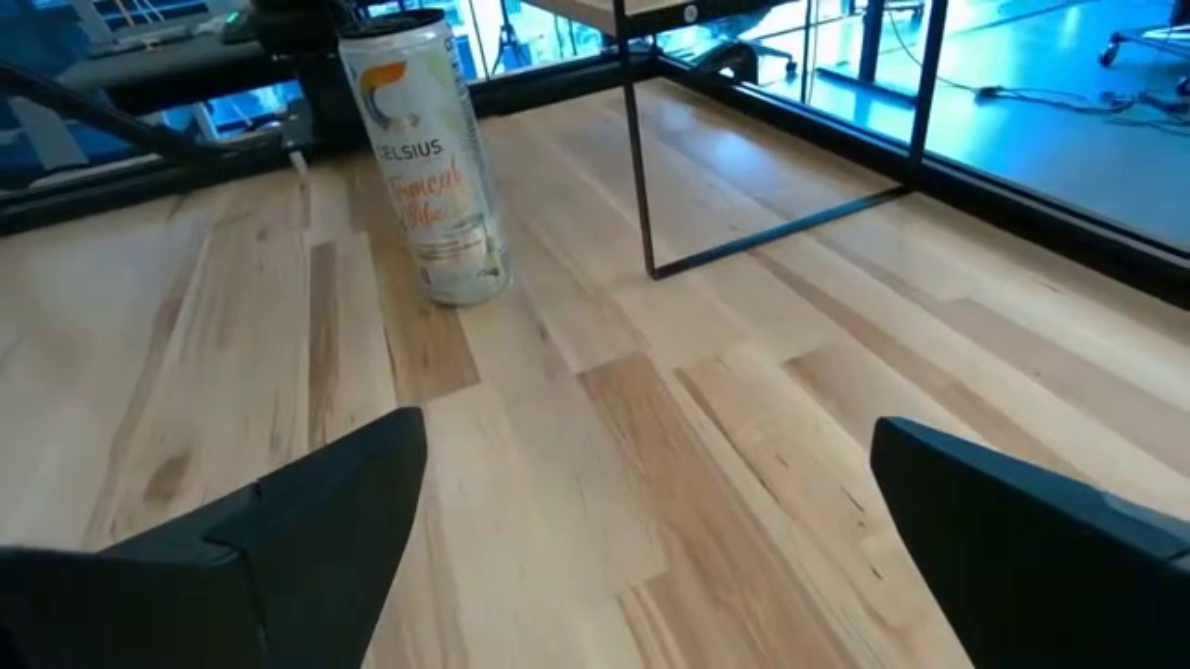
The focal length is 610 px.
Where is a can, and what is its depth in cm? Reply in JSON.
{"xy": [398, 54], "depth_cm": 28.1}
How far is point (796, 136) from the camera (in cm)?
51.7
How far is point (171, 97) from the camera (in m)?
0.896
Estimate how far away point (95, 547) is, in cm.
25.7
